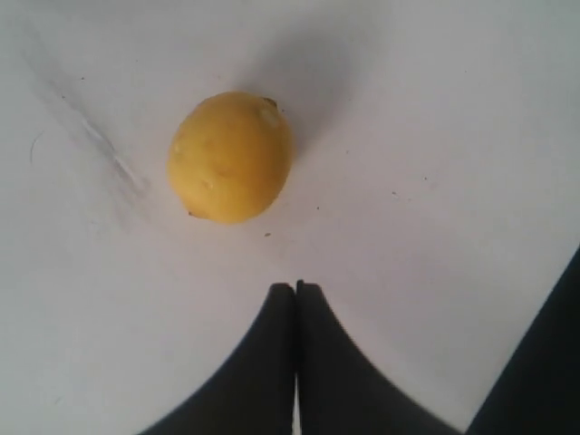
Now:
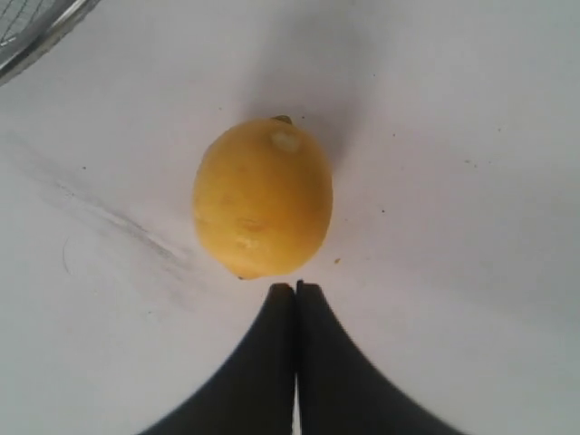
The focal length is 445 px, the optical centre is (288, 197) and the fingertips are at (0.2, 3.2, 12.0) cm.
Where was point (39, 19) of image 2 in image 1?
out of view
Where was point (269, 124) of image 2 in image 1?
[260, 101]
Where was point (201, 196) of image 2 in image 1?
[186, 134]
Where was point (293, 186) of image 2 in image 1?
[264, 152]
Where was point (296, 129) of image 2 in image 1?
[278, 114]
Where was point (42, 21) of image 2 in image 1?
out of view
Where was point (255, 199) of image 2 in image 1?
[231, 151]
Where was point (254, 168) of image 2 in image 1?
[239, 127]
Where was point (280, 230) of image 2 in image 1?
[241, 182]
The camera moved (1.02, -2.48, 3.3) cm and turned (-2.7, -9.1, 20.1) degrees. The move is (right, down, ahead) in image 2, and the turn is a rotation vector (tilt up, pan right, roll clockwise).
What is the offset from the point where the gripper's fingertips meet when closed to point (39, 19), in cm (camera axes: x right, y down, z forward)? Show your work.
In image 1: out of view, so can't triangulate
Depth by eye ≈ 15.3 cm
Right of the camera = (x − centre x) × depth / focal length = (39 − 288) × 15.3 / 445 = -8.6 cm
Down from the camera = (y − centre y) × depth / focal length = (19 − 197) × 15.3 / 445 = -6.1 cm
From the fingertips = (right, down, depth) − fingertips = (-8.6, -6.1, 15.3) − (0.2, 3.2, 12.0) = (-8.8, -9.3, 3.3) cm
Between the fingers? no
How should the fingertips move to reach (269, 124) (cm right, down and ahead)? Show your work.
In image 1: (260, 101)
Lens distortion: small
Corrected for the turn = (260, 101) rotated by (2.7, 9.1, -20.1) degrees = (294, 83)
Shift in y = 83 − 124 = -41 px
Pixels from centre = 83 − 197 = -114 px
Depth = (focal length × move down − pixels from centre × move ahead) / shift = (445 × (-2.48) − (-114) × 3.3) / (-41) = (-1103.6 − (-376.2)) / (-41) = -727.4 / (-41) = 17.7 cm
Right of the camera = (x − centre x) × depth / focal length = (269 − 288) × 17.7 / 445 = -0.8 cm
Down from the camera = (y − centre y) × depth / focal length = (124 − 197) × 17.7 / 445 = -2.9 cm
From the fingertips = (right, down, depth) − fingertips = (-0.8, -2.9, 17.7) − (0.2, 3.2, 12.0) = (-1.0, -6.1, 5.7) cm
Between the fingers? no
